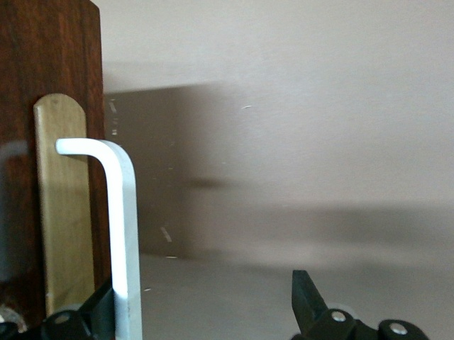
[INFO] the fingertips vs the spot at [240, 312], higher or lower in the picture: higher
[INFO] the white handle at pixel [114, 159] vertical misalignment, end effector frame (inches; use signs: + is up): +3
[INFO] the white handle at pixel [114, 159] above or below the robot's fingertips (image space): above
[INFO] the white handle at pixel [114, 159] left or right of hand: left
